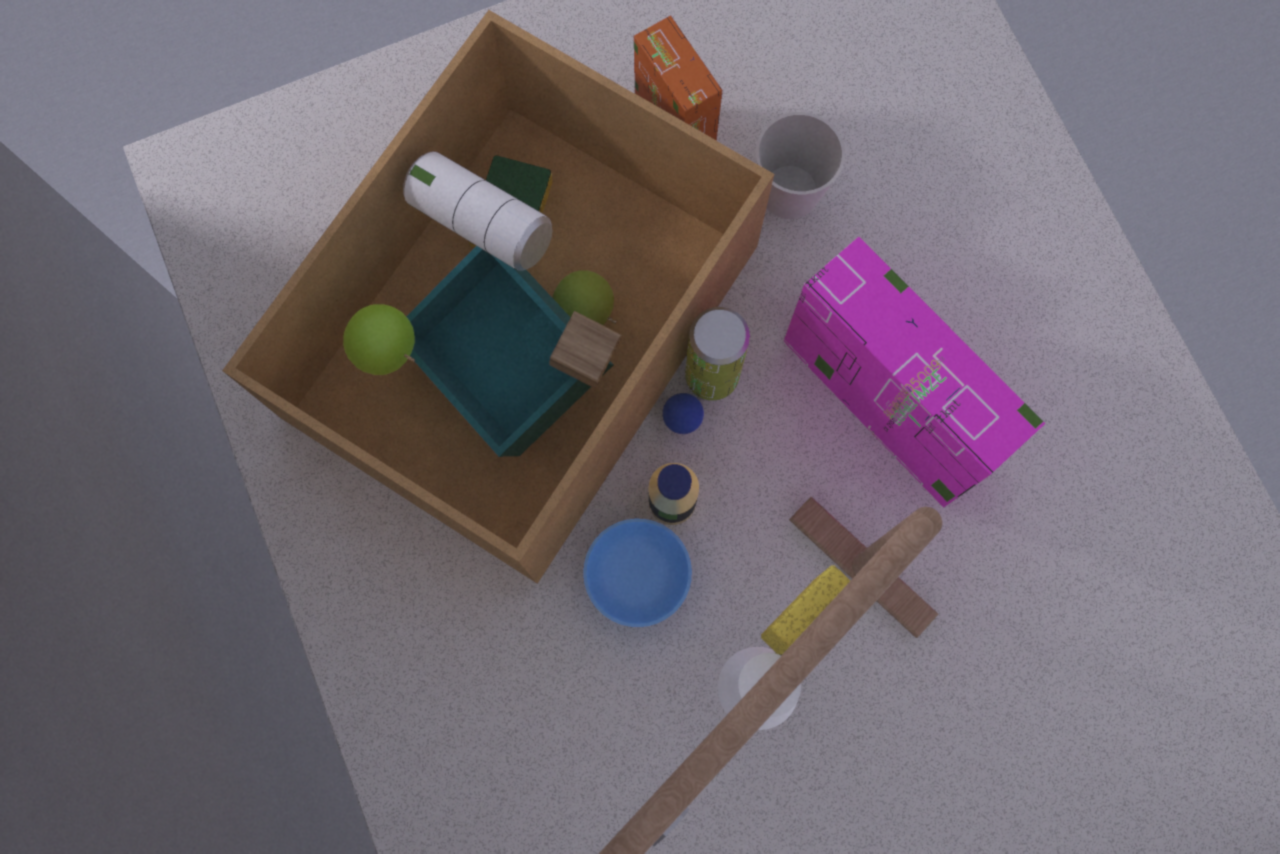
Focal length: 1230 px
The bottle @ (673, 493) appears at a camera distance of 107.0 centimeters.
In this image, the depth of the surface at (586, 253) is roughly 123.3 centimeters.
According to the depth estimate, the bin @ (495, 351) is 117.4 centimeters from the camera.
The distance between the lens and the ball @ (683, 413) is 115.7 centimeters.
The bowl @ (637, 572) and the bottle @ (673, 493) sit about 12.3 centimeters from each other.
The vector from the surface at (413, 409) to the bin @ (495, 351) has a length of 10.2 centimeters.
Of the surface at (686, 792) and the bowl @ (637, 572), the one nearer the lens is the surface at (686, 792).
